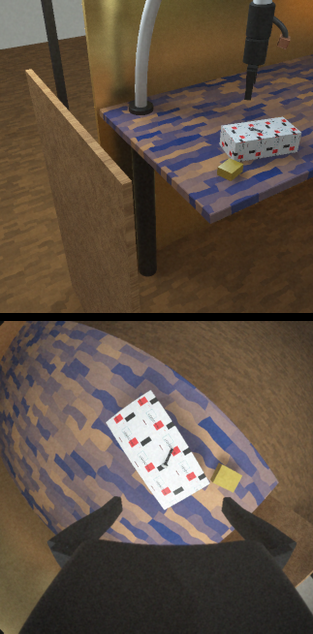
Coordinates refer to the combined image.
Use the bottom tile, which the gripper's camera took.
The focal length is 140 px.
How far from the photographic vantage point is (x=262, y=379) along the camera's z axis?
2.855 ft

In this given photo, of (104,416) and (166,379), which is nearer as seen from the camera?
(166,379)

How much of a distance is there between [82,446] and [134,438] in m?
0.182

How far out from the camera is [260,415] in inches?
38.40

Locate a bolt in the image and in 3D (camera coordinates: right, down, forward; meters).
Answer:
[167, 458], at (0.019, -0.032, 0.245)

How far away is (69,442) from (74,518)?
23.5 centimetres

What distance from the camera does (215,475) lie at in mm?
296

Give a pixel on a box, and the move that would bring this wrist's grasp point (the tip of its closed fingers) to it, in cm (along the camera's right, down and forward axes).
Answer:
(153, 447), offset (-2.0, -8.0, 11.4)

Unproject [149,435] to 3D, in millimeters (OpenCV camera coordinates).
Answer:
(-13, -74, 246)

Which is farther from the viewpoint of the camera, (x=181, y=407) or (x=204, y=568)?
(x=181, y=407)

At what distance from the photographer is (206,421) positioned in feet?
0.945

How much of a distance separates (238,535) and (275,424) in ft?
3.862

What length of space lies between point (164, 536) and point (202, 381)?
1.210 meters

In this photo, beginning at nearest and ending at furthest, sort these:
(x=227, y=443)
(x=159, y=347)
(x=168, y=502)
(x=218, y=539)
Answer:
1. (x=168, y=502)
2. (x=227, y=443)
3. (x=218, y=539)
4. (x=159, y=347)

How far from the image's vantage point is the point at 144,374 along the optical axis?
27.6 cm

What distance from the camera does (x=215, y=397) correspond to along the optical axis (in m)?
1.004

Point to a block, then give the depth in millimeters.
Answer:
(226, 477), 288 millimeters

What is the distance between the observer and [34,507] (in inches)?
16.78

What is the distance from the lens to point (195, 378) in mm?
984

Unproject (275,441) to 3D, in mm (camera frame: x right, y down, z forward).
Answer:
(1135, -359, 1010)
